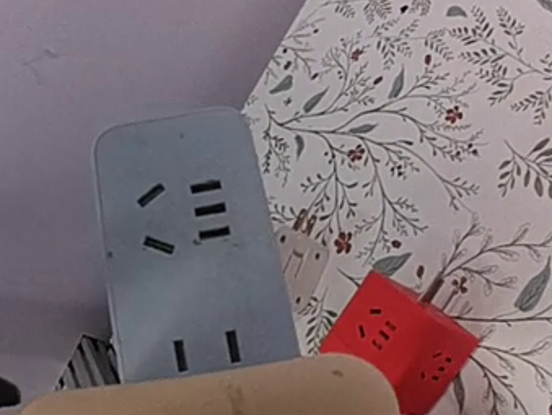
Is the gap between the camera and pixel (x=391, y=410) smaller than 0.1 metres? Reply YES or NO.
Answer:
YES
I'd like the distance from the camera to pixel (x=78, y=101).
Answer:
0.559 metres
